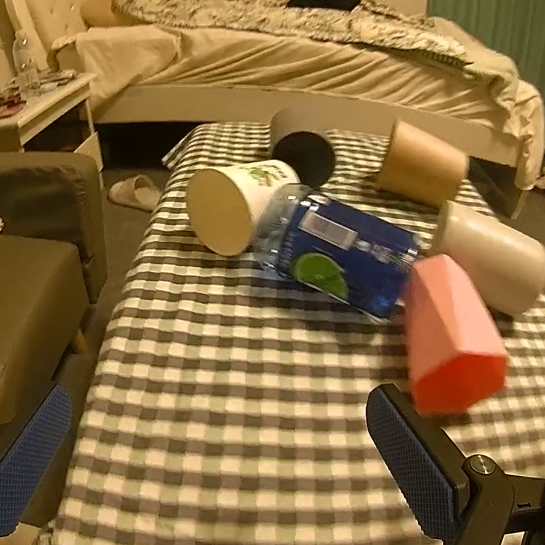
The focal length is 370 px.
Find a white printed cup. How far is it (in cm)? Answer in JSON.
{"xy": [238, 206], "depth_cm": 26.5}
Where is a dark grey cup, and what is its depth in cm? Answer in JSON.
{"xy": [300, 146], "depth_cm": 35.2}
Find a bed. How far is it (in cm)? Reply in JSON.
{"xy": [293, 47], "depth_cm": 104.3}
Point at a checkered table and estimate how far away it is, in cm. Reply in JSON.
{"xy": [231, 441], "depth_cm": 19.4}
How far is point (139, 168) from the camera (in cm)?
147.2
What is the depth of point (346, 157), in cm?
44.8
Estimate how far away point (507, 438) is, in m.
0.18
